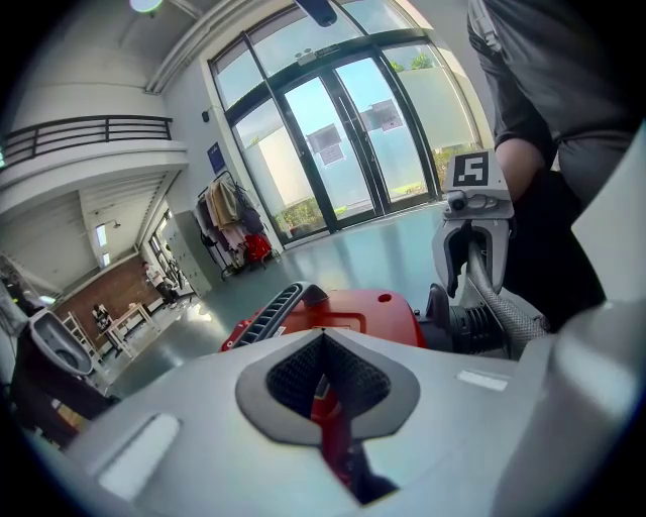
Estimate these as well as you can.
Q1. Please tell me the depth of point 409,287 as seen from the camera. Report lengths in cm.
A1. 70.5 centimeters.

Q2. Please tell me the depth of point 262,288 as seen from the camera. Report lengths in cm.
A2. 138.4 centimeters.

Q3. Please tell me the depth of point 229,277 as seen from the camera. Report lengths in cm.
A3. 242.0 centimeters.

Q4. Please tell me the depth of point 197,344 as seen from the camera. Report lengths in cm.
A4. 84.2 centimeters.

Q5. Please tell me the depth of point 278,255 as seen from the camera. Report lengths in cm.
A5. 229.6 centimeters.

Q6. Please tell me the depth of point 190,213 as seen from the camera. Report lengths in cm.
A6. 229.9 centimeters.

